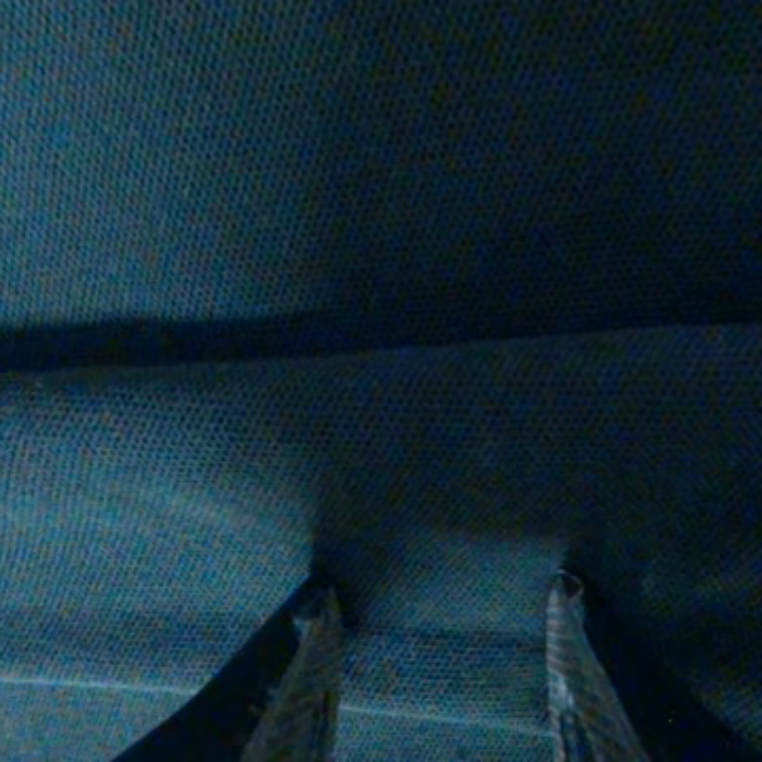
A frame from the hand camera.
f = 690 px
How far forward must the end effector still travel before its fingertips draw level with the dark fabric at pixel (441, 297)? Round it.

about 1 cm

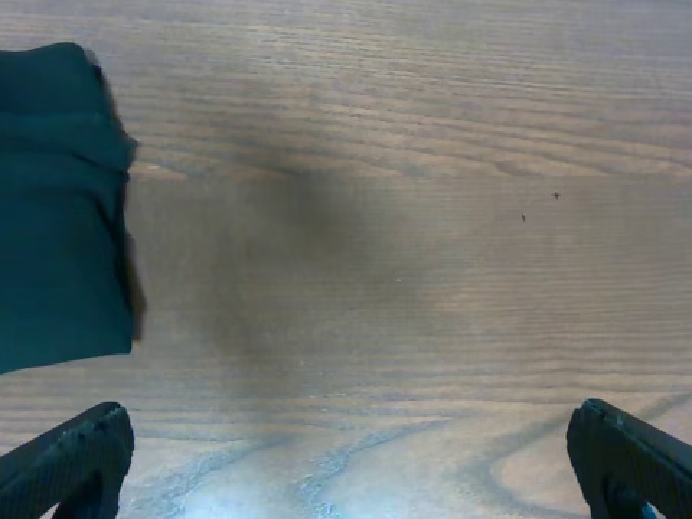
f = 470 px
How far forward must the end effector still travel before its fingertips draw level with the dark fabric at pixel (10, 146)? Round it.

about 21 cm

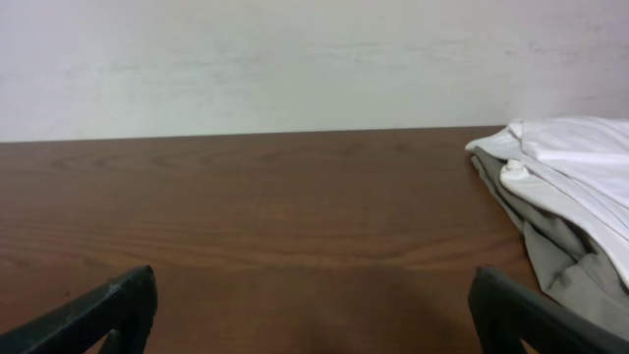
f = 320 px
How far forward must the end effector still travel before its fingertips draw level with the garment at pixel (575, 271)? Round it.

about 13 cm

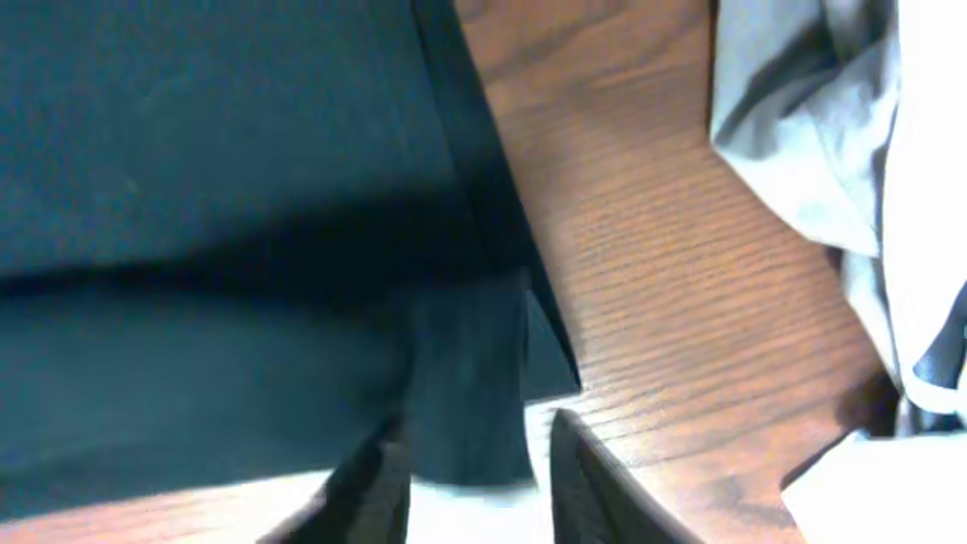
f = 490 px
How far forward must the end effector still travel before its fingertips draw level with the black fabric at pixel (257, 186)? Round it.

about 12 cm

